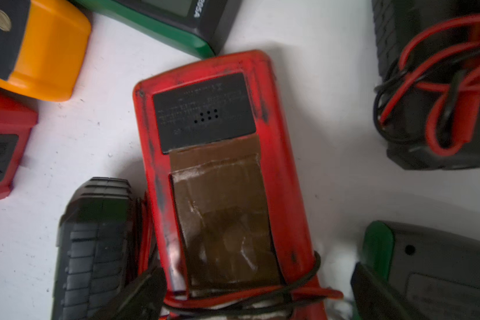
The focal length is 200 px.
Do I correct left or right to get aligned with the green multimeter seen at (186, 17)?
My answer: left.
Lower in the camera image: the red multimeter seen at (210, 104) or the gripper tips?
In the camera image, the gripper tips appear lower than the red multimeter seen at (210, 104).
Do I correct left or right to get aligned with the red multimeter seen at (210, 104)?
My answer: left.
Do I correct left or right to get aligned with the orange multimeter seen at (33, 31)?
My answer: left.
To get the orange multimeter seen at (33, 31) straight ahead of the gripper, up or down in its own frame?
In the end effector's frame, the vertical direction toward the orange multimeter seen at (33, 31) is up.
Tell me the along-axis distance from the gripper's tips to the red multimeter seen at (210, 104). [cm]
The red multimeter seen at (210, 104) is 4.7 centimetres ahead.
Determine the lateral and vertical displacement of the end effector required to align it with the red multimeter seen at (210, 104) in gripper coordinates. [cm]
To center the red multimeter seen at (210, 104) on the tool axis, the gripper moves 2.6 centimetres left and 6.7 centimetres up.
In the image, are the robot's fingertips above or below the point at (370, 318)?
The robot's fingertips appear above the point at (370, 318) in the image.
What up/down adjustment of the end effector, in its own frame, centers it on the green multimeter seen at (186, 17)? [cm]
The gripper's vertical error to the green multimeter seen at (186, 17), expressed in its own frame, is 10.8 centimetres up.
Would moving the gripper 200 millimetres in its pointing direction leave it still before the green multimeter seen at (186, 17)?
No
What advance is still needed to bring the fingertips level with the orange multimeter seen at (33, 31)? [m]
Estimated 0.080 metres.
